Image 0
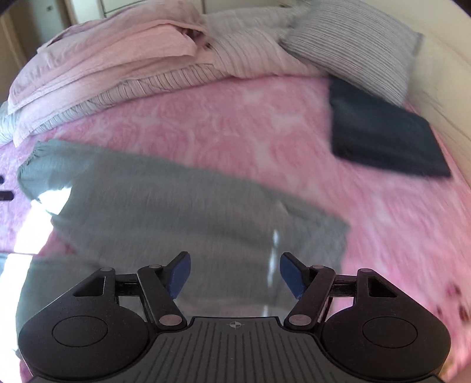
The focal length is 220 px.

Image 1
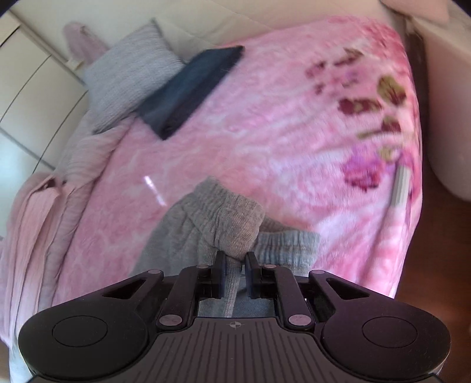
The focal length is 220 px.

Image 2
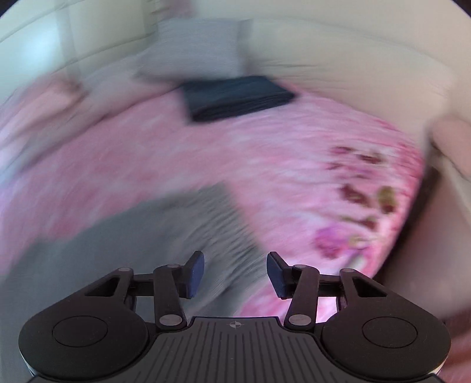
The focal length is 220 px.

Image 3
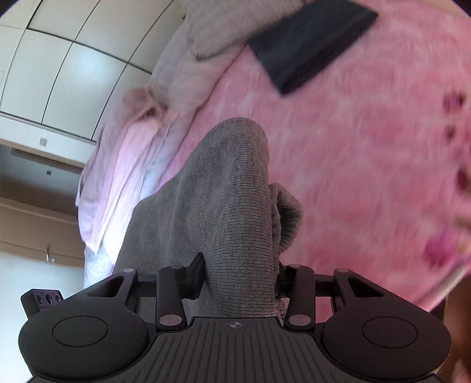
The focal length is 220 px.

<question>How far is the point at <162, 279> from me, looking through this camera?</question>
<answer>about 82 mm</answer>
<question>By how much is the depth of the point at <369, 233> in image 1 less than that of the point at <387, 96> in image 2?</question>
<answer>289 mm</answer>
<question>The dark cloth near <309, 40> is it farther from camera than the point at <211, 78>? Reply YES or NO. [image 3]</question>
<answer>NO</answer>
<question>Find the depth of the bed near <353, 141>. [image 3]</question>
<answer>about 322 mm</answer>
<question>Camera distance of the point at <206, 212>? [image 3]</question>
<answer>about 126 mm</answer>
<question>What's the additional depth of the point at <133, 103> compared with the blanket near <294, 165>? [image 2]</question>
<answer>about 318 mm</answer>
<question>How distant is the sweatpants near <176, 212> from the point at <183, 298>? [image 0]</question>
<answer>about 140 mm</answer>
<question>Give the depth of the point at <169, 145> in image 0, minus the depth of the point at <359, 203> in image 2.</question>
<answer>150 mm</answer>
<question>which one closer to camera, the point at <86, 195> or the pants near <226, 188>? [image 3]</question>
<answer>the pants near <226, 188></answer>
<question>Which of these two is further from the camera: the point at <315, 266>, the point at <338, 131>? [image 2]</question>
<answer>the point at <338, 131></answer>
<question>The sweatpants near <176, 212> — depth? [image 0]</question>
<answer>about 345 mm</answer>
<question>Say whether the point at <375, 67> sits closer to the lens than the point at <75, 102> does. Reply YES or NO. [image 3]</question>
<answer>YES</answer>
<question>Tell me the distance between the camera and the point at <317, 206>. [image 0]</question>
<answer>about 357 mm</answer>
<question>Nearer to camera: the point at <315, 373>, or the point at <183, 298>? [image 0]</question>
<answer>the point at <315, 373></answer>
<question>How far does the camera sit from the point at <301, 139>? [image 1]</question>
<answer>about 281 mm</answer>
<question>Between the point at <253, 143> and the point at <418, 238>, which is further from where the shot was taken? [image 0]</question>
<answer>the point at <253, 143></answer>
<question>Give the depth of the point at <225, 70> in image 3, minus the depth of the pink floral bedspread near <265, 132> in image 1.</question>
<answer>354 mm</answer>
